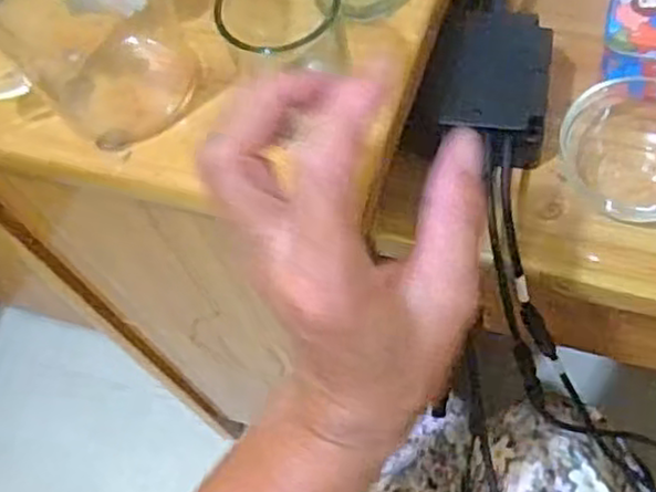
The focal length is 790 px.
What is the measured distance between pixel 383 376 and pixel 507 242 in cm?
18.1

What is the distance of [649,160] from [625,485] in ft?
1.00

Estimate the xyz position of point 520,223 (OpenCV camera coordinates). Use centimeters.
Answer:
(11.2, -1.3, 44.1)

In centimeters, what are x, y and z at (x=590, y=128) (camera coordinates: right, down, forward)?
(15.6, -6.9, 45.0)

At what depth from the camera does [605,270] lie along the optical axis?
42.8 centimetres

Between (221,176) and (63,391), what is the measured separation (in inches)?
40.70

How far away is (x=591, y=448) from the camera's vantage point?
55.5cm

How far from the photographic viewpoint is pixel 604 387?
1047 mm

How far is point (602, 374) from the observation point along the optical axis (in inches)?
41.27

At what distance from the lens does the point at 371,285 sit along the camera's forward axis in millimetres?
261

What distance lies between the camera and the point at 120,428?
123.2cm

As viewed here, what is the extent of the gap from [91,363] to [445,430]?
29.92 inches

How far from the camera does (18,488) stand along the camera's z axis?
3.856ft

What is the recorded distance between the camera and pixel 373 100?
0.820ft

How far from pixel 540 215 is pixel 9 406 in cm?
96.5

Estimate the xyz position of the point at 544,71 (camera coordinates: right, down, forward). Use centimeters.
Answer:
(12.5, -10.0, 43.7)

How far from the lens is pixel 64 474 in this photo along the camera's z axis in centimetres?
119.9
